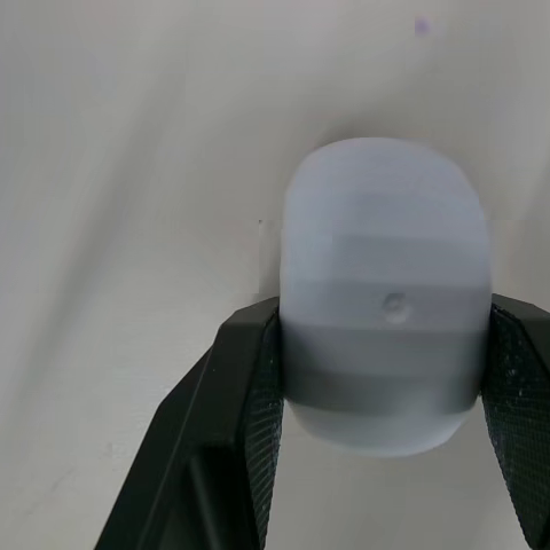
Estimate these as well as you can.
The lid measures four centimetres across.
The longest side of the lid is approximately six centimetres.
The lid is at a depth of eight centimetres.
